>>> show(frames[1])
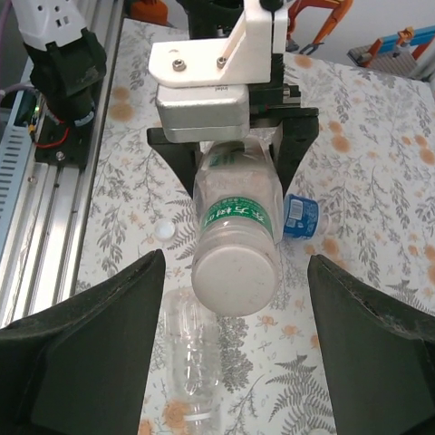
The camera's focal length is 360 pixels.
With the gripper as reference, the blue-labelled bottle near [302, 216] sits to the right.
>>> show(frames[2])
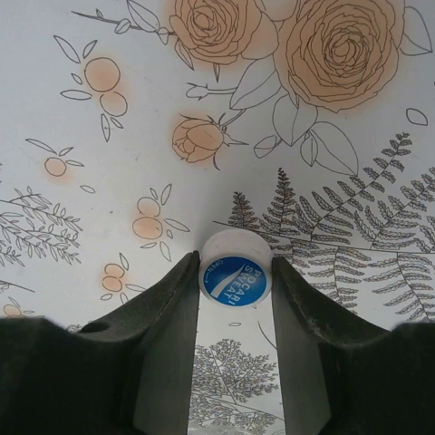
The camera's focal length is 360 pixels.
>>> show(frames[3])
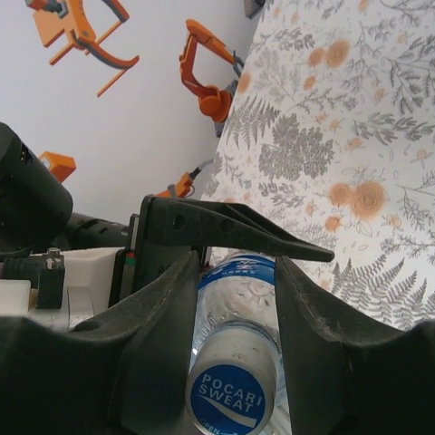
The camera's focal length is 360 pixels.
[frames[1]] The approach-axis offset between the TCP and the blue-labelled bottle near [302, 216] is 26 centimeters.
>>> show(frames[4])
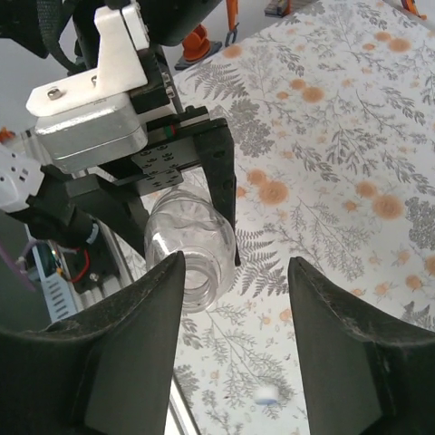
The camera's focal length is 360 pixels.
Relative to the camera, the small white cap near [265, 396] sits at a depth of 43 centimeters.
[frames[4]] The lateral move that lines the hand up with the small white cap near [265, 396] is 3 centimeters right.
